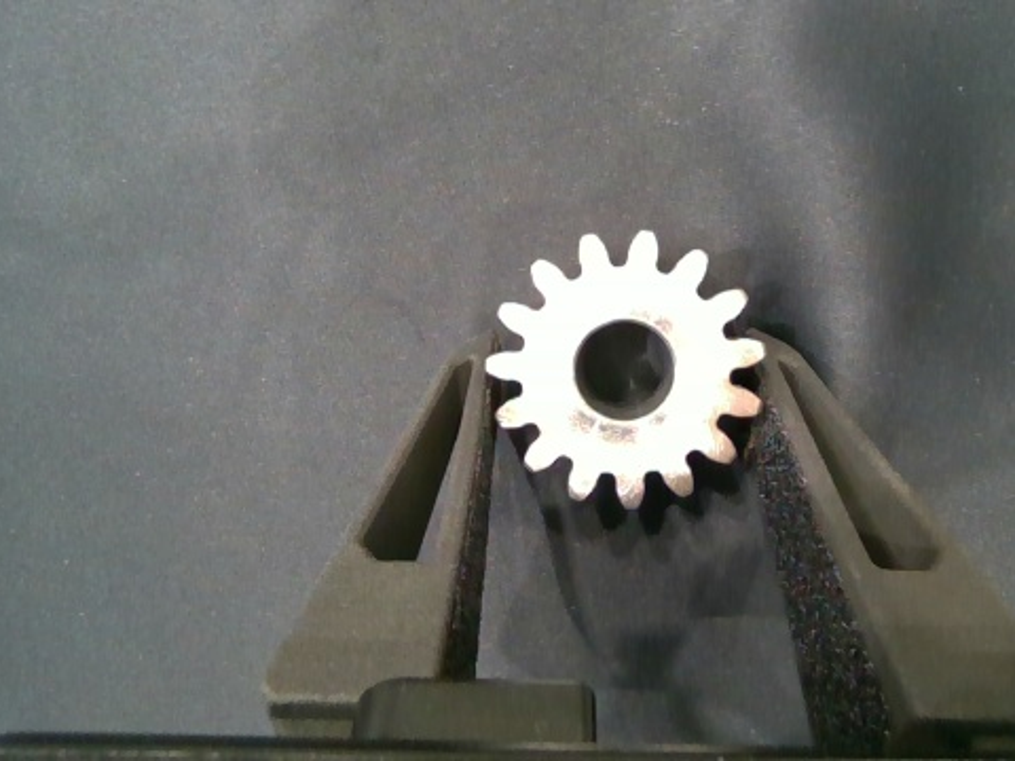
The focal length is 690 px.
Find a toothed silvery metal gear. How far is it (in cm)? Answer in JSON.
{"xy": [626, 362], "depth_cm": 12.1}
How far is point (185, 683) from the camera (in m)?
0.137
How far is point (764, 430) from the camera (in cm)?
10.8
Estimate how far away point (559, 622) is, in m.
0.130
